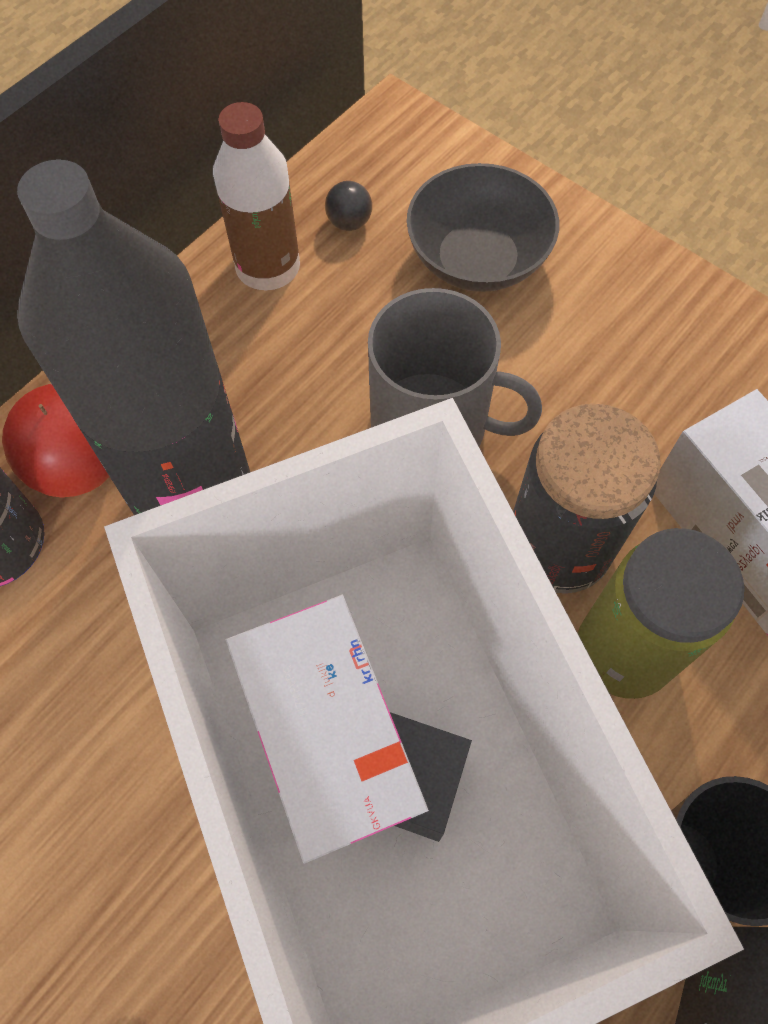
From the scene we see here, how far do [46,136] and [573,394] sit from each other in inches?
16.77

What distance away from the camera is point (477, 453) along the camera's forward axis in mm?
489

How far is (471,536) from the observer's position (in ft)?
1.742

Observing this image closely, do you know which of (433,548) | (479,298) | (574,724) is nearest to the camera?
(574,724)

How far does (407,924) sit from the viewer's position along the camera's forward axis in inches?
21.48

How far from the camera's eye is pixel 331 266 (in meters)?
0.754

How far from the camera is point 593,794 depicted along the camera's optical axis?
1.590 ft

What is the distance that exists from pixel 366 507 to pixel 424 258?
24.6cm

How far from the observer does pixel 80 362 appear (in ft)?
1.419

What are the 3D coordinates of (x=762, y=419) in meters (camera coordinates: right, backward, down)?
(0.248, -0.593, -0.061)

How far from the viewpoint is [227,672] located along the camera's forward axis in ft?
2.000

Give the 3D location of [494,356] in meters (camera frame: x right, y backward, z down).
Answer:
(0.074, -0.604, -0.104)

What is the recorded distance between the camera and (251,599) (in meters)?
0.614

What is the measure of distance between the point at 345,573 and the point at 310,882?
0.203 meters

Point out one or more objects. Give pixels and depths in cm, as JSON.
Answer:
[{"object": "mug", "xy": [441, 362], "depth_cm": 68.8}]

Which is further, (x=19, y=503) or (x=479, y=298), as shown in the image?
(x=479, y=298)

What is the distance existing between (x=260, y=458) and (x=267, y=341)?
4.15 inches

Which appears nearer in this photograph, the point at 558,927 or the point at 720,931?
the point at 720,931
